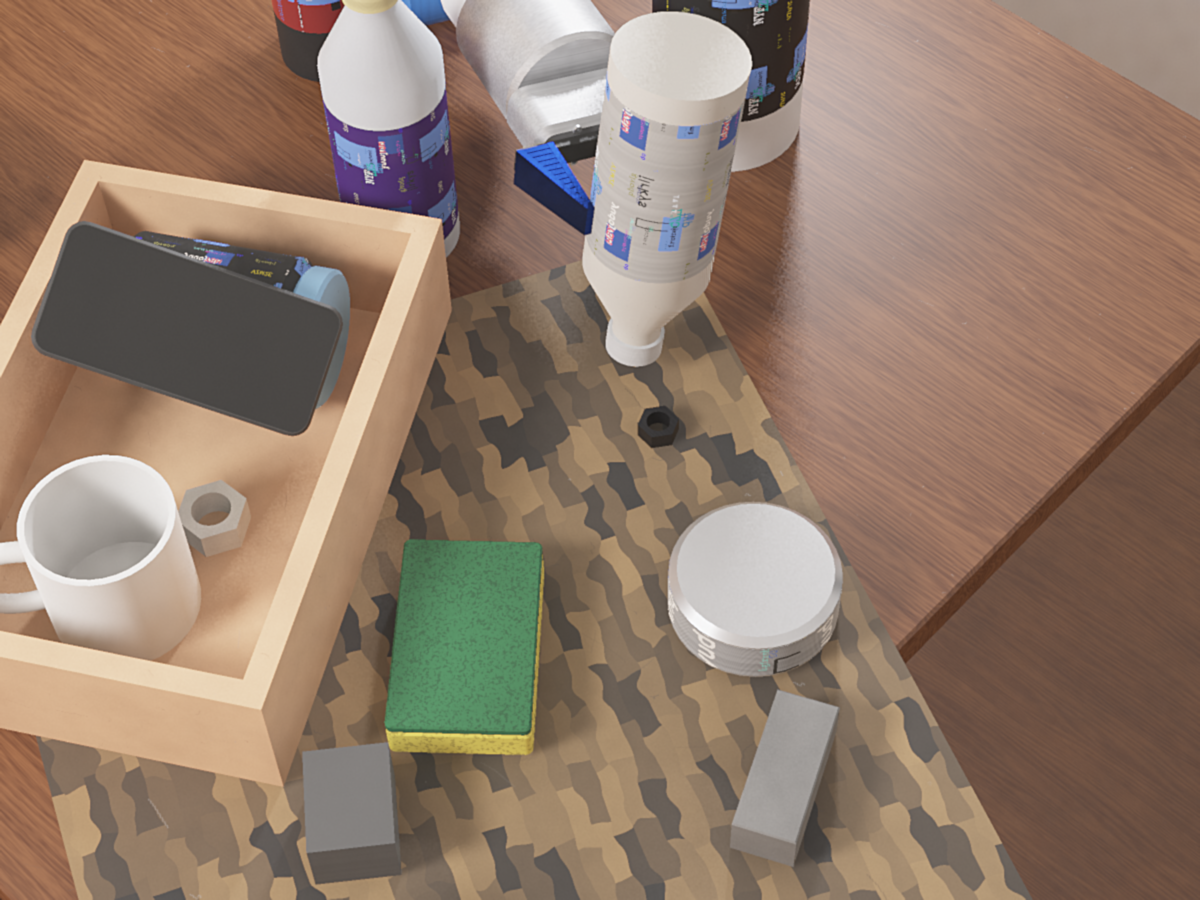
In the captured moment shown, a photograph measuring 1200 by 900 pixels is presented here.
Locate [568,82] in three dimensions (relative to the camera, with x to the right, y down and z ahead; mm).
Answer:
(-16, -191, 1129)

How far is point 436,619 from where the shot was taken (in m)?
1.056

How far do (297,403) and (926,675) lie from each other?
1.007m

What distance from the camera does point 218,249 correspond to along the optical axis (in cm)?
112.7

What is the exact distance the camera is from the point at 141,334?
1.072 meters

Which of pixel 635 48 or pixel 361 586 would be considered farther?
pixel 361 586

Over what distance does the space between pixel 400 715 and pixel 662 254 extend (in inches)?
10.14

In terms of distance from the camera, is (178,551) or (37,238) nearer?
(178,551)

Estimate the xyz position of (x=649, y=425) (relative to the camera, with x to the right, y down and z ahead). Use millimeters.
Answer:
(26, -13, 1154)

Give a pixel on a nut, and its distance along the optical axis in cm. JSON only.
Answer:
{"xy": [661, 418], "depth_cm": 115.2}

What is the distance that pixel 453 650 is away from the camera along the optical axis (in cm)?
104.6

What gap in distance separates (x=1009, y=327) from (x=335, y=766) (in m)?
0.449

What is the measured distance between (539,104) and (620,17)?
0.246 metres

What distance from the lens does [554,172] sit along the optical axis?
108.6 centimetres

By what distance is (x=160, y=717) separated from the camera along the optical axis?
1003 millimetres

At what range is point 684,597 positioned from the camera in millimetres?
1051

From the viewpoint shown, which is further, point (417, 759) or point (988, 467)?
point (988, 467)

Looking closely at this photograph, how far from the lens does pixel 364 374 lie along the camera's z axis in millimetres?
1083
